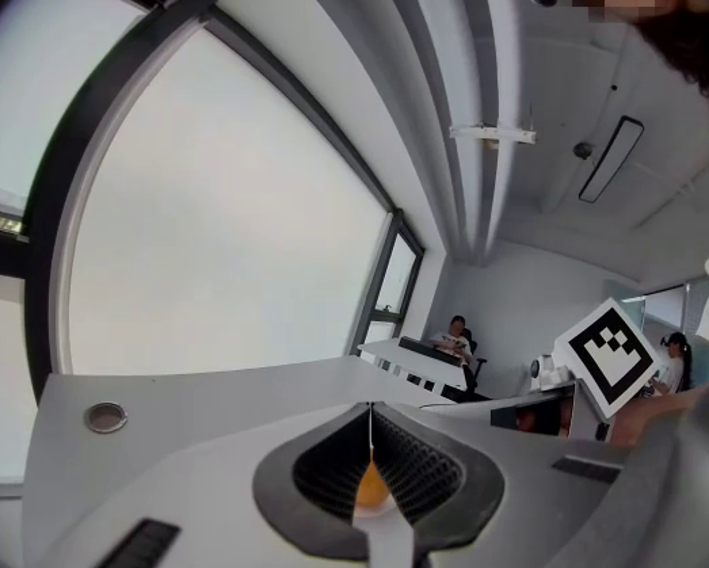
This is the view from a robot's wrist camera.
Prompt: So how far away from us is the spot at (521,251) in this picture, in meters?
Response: Approximately 2.44 m.

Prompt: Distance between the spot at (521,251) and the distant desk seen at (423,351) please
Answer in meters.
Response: Approximately 2.48 m.

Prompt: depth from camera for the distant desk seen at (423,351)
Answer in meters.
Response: Approximately 1.26 m.

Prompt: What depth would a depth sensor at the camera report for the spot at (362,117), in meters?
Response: Approximately 0.78 m.

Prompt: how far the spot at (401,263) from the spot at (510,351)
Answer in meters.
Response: Approximately 2.03 m.

